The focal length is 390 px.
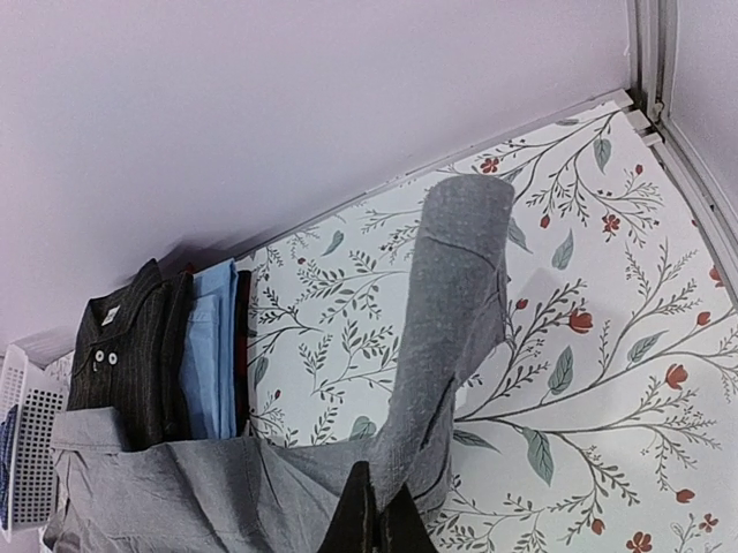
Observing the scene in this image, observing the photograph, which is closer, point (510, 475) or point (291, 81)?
point (510, 475)

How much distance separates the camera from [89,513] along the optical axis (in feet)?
0.90

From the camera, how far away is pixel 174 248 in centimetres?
40.3

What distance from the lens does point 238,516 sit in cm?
26.4

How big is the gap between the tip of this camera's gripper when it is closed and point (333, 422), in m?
0.21

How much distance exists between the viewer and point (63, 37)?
0.17 metres

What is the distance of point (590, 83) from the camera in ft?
0.90

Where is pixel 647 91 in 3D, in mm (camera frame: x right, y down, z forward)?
(245, -162, 263)

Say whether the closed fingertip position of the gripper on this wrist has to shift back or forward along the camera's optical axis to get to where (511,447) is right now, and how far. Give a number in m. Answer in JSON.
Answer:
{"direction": "forward", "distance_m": 0.127}

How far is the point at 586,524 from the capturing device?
17.8cm

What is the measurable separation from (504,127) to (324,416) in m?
0.28

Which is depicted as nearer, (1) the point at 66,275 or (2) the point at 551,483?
(2) the point at 551,483

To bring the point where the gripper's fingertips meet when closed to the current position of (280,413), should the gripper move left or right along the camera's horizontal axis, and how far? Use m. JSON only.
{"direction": "left", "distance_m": 0.078}

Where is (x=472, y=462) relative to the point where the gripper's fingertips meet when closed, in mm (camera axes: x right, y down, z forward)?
(64, 69, 135)

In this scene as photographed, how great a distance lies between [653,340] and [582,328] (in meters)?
0.05

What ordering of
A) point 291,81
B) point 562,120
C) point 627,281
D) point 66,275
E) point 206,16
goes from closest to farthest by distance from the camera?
point 206,16, point 627,281, point 291,81, point 562,120, point 66,275

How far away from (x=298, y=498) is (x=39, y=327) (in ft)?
1.96

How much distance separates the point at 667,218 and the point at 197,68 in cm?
34.0

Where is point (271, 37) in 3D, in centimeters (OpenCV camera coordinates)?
(-6.5, -15.4, 21.9)

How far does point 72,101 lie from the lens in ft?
0.71

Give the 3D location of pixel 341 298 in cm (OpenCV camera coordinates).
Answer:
(-2.4, 2.1, 32.7)

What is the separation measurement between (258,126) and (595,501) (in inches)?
13.77

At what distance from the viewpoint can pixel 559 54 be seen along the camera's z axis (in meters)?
0.25

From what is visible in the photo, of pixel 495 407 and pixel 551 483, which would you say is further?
pixel 495 407

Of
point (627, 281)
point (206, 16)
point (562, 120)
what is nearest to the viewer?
point (206, 16)

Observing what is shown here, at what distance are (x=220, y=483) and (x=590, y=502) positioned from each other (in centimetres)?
26.8

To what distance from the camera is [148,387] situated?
0.28 m
